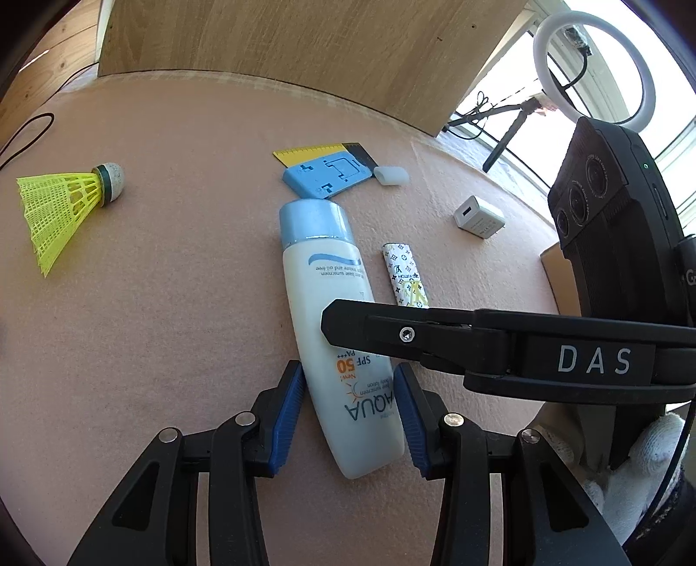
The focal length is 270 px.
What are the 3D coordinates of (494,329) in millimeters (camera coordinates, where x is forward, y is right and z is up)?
(56, 34, -8)

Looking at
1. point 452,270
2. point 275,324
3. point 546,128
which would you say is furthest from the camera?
point 546,128

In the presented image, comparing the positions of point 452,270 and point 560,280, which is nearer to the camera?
point 452,270

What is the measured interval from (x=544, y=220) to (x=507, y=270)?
34.4cm

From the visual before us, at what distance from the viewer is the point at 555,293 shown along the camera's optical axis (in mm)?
315

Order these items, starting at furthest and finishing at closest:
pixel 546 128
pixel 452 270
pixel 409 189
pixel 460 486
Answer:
1. pixel 546 128
2. pixel 409 189
3. pixel 452 270
4. pixel 460 486

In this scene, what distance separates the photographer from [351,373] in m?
0.109

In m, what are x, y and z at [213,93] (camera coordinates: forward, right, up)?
(0.199, -0.148, 0.221)

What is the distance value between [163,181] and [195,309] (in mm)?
100

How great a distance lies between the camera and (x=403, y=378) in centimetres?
10.4

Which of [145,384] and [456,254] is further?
[456,254]

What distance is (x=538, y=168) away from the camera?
0.593 metres

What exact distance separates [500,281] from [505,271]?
26 millimetres

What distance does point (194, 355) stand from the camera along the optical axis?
11.1 cm

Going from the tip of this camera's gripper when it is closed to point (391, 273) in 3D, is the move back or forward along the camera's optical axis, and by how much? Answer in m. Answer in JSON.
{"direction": "forward", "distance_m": 0.048}

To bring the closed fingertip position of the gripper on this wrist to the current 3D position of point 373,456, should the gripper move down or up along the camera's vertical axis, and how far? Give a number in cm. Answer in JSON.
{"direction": "down", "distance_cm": 3.5}

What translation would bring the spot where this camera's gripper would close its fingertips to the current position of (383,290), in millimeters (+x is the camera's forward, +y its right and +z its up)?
(45, 22, 39)

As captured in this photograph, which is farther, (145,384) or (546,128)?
(546,128)

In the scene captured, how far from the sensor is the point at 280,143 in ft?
0.653

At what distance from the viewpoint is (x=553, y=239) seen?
17.41 inches

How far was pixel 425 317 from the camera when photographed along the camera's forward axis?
84 millimetres

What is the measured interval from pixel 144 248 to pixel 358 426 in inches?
5.74

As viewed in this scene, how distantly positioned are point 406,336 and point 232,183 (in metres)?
0.155

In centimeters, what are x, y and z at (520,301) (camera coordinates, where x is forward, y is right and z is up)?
(25.7, 19.1, -0.5)

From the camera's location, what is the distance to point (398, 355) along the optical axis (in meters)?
0.089

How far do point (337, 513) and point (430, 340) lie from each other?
0.106m

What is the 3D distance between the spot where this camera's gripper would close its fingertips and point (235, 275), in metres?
0.078
